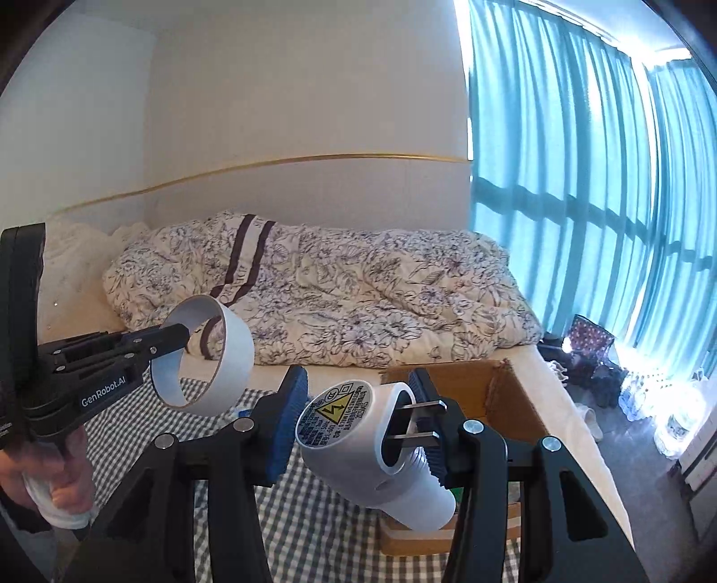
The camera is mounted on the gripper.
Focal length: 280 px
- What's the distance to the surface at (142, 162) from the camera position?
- About 127.3 centimeters from the camera.
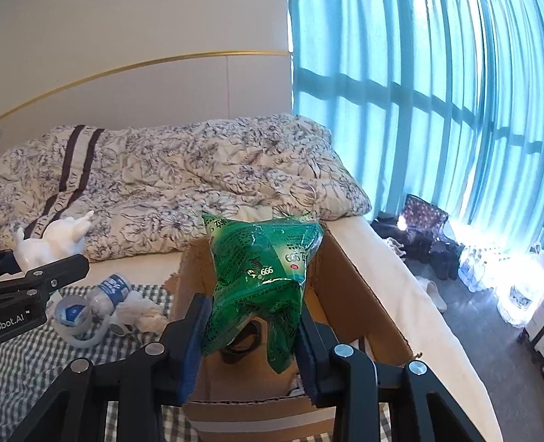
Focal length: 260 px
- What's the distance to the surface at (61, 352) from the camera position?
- About 30.4 centimeters from the camera.
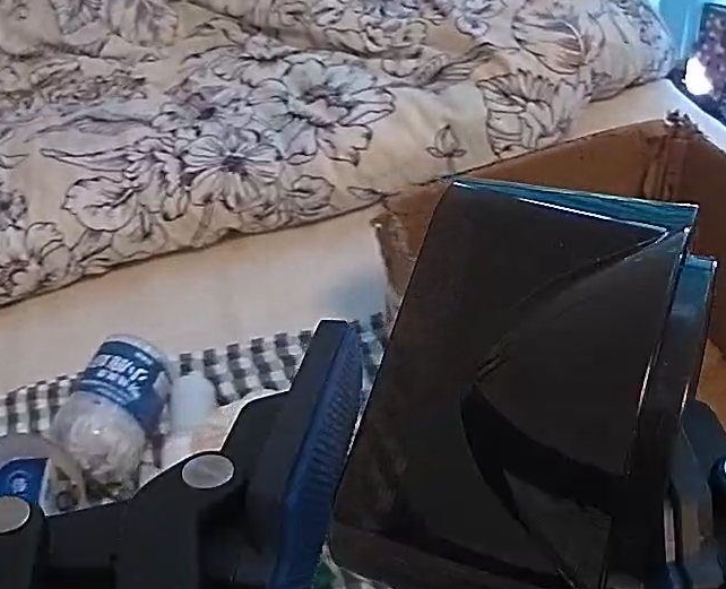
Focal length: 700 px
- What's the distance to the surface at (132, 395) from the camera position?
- About 42.9 centimeters from the camera.
